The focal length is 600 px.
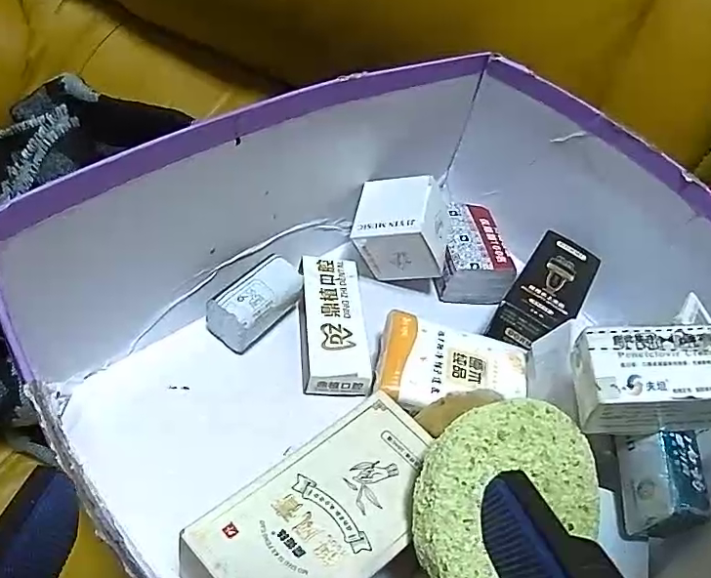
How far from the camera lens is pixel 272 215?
0.959ft

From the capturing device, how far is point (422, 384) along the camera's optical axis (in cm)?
26.0

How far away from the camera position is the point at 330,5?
0.37m

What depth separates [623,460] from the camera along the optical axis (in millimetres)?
218

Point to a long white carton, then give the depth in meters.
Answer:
(654, 378), 0.196 meters

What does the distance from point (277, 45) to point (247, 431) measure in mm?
299

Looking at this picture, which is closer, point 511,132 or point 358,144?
point 358,144

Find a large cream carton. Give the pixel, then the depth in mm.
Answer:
(308, 529), 182 mm

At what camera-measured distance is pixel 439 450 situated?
186mm

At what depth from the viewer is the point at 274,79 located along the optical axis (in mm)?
473

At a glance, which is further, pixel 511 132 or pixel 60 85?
pixel 60 85

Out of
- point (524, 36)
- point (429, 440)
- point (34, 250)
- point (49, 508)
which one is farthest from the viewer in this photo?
point (524, 36)

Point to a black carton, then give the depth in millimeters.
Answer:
(547,287), 306 millimeters

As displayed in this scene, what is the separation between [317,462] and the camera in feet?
0.66

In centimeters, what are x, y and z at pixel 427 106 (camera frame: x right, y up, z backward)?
(4.1, 10.0, -32.1)

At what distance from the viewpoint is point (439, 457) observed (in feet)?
0.60

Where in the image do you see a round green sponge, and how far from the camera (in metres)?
[477, 454], 0.186 metres

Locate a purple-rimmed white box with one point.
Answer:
(132,212)

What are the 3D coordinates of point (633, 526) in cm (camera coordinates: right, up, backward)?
(11.1, -9.0, -20.4)

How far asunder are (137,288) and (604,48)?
30.3cm

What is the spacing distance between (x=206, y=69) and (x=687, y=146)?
0.39 metres

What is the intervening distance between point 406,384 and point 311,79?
272 mm
